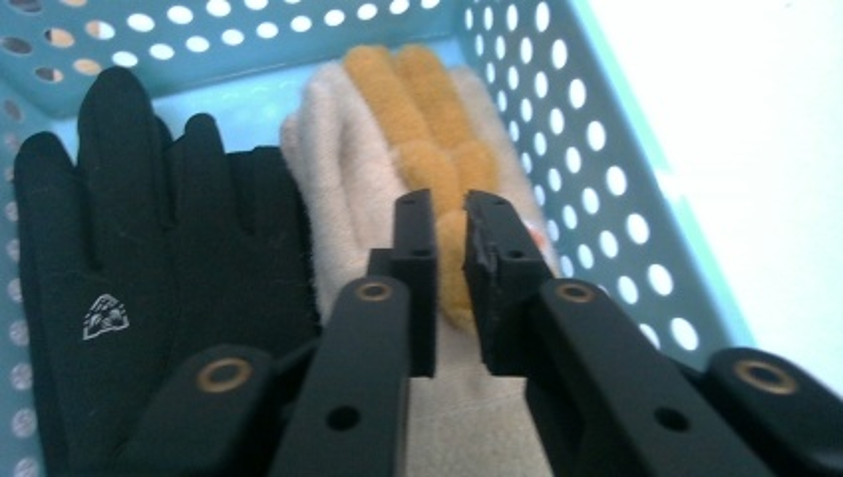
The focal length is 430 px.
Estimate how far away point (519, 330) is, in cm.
8.2
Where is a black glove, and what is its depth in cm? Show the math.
Position in the image: (150, 259)
Opposite edges: (20, 279), (303, 245)
Size in the image = √((303 − 20)² + (279 − 245)²) = 285 px
Actual size ≈ 9.6 cm
Depth = focal length × actual size ÷ size in the image = 430 × 9.6 ÷ 285 = 14.5 cm
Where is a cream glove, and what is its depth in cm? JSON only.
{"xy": [329, 179], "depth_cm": 13.3}
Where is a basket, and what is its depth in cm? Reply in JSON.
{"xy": [597, 128], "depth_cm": 13.1}
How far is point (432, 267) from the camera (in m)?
0.08
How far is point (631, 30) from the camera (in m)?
0.23
